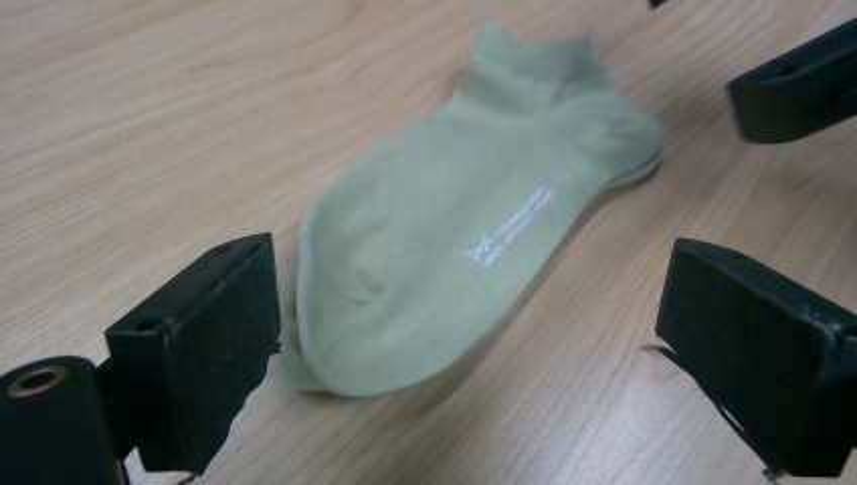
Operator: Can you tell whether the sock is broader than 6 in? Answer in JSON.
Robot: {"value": false}
